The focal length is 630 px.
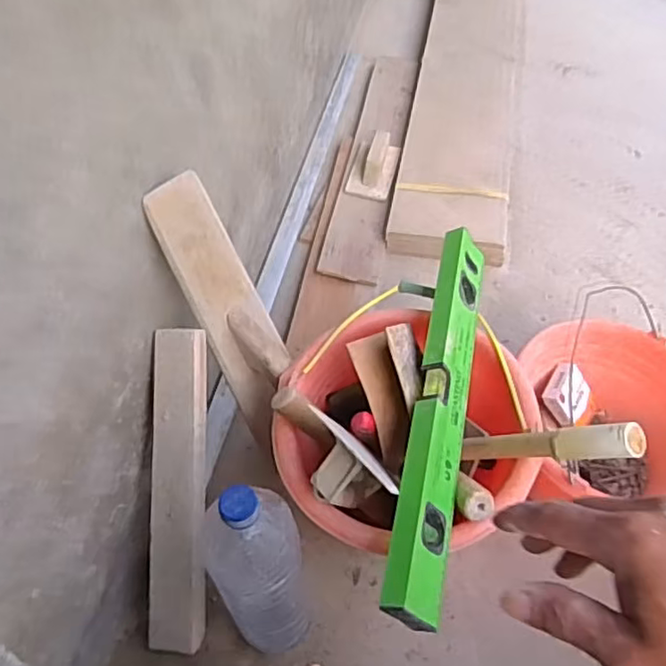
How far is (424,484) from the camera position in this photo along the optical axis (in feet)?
1.890

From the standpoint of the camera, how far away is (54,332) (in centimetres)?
51.2

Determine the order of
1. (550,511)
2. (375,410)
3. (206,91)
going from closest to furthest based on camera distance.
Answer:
(550,511)
(375,410)
(206,91)

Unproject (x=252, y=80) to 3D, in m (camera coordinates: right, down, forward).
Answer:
(-0.113, -0.353, 0.888)

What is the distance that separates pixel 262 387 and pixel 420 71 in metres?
0.880

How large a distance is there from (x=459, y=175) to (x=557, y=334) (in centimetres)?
47.6

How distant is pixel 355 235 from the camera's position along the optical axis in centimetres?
107.5

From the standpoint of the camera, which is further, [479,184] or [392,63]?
[392,63]

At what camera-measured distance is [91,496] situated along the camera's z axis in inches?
24.09

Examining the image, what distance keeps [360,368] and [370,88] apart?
2.933 feet

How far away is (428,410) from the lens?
619 mm

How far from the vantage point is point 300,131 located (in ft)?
3.837

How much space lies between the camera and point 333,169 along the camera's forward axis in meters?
1.196

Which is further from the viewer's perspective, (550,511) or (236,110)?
(236,110)

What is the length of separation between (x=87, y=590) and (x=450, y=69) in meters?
1.175

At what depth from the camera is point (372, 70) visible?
140.5 cm

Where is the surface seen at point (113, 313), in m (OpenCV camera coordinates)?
(-0.210, -0.018, 0.607)

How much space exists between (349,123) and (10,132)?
938 mm

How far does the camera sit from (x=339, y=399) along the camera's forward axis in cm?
75.2

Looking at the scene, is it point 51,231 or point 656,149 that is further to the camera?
point 656,149

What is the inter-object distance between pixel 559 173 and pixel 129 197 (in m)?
0.874

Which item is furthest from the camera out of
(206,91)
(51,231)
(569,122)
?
(569,122)

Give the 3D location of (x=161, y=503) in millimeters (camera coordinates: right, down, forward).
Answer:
(-187, 185, 692)
